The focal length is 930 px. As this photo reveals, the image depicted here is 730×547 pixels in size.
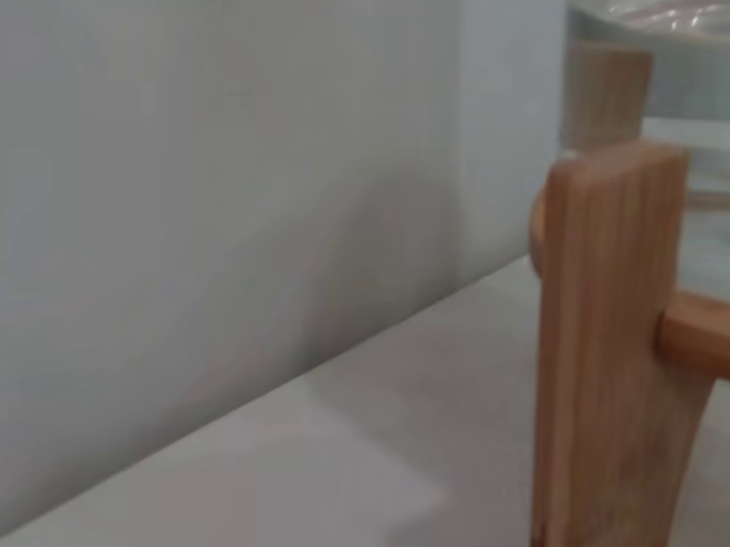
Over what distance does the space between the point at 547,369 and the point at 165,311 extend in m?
0.178

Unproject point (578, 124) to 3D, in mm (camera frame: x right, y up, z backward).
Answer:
(57, 40, -247)

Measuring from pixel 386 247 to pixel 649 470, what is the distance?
20.6 cm

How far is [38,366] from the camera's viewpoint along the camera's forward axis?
1.052 ft

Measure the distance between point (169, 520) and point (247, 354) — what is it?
3.44 inches

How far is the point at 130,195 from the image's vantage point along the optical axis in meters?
0.326

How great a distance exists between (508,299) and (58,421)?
215mm

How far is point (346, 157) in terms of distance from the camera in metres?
0.395

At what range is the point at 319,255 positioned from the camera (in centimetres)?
40.1

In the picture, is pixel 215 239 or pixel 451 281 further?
pixel 451 281

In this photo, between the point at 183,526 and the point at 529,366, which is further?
the point at 529,366

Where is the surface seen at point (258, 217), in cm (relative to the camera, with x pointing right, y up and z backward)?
(-4.2, 2.3, -37.0)

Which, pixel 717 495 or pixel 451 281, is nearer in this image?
pixel 717 495

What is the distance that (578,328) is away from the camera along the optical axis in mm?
211

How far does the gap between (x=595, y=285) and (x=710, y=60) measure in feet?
0.193

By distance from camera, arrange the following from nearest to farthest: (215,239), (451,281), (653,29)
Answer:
1. (653,29)
2. (215,239)
3. (451,281)

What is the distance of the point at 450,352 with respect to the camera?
40.7 centimetres

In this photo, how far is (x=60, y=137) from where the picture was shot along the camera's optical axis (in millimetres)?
301

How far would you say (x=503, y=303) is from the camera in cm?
44.5

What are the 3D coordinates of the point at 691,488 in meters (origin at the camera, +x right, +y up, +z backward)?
(0.114, -0.075, -0.325)

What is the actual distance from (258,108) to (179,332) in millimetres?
91

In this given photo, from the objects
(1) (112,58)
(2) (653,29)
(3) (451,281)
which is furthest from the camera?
(3) (451,281)

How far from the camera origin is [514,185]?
488 mm
